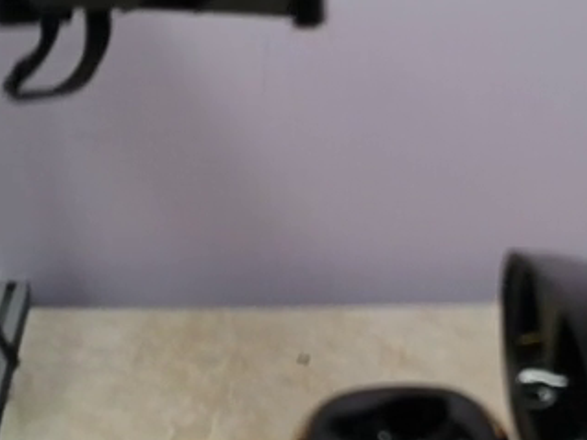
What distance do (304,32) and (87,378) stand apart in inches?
13.19

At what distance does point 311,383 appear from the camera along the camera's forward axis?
71.8cm

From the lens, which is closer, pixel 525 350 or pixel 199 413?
pixel 525 350

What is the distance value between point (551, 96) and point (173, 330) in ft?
1.320

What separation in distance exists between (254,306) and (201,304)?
1.97 inches

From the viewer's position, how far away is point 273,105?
81.2 cm

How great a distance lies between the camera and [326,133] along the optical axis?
2.720 ft

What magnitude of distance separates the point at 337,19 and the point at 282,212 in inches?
7.14

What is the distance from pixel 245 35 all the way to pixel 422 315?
0.291m

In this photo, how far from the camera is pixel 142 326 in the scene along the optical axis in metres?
0.787

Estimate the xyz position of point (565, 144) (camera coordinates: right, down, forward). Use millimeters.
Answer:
(259, -71, 869)

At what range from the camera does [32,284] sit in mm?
842

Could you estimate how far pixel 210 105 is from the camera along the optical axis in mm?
804

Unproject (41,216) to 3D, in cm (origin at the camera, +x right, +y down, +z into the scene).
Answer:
(-22.1, -0.2, 82.0)

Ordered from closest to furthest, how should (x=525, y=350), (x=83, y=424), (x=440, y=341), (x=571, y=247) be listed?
1. (x=525, y=350)
2. (x=83, y=424)
3. (x=440, y=341)
4. (x=571, y=247)

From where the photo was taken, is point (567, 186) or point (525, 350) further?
point (567, 186)

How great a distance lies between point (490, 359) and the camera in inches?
30.16

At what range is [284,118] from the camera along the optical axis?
2.686 feet

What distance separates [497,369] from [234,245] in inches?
10.28

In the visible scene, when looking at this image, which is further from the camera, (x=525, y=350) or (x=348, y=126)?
(x=348, y=126)

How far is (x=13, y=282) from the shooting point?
33.01 inches

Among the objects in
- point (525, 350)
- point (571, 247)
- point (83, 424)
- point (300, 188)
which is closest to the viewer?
point (525, 350)

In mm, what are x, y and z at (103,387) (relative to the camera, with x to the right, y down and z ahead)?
(-141, 124, 695)
